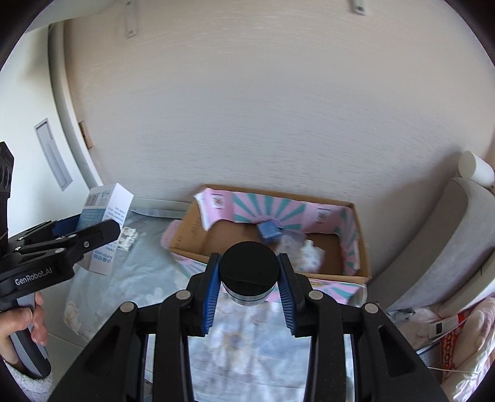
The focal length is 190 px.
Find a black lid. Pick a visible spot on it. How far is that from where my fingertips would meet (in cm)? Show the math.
Where the fingertips would meet: at (247, 259), depth ≈ 12.9 cm
Black lid: at (249, 273), depth ≈ 10.1 cm
Forward = object depth - fingertip depth = 10.1 - 12.9 = -2.8 cm
Right of the fingertips ≈ 0.1 cm
Down from the fingertips ≈ 0.0 cm
Distance = √(forward² + right² + down²) = √((-2.8)² + 0.1² + 0.0²) = 2.8 cm
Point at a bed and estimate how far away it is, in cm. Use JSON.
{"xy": [130, 278], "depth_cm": 35.4}
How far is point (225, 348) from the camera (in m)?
0.26
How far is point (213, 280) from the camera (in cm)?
9.2
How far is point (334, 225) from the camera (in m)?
0.37
